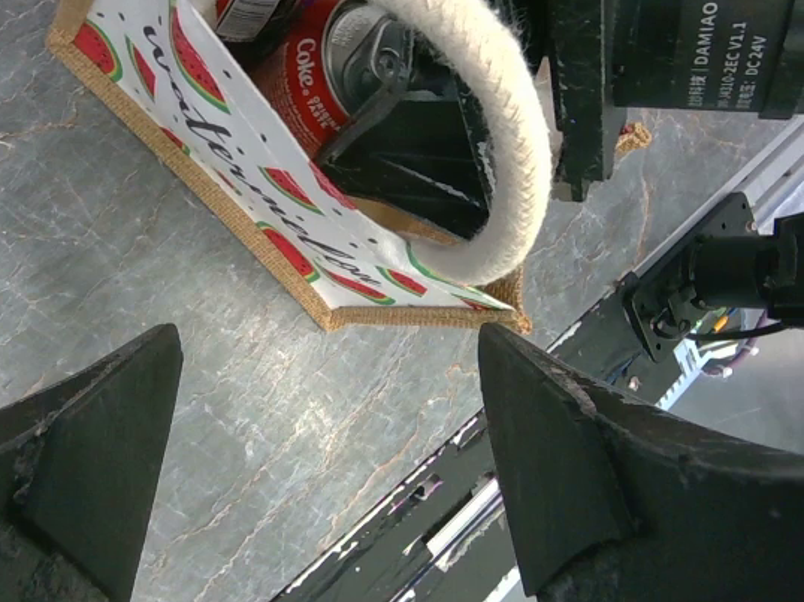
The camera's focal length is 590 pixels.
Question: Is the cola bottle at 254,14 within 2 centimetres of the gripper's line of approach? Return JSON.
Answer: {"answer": false}

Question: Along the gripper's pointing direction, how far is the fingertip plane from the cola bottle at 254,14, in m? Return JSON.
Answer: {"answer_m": 0.120}

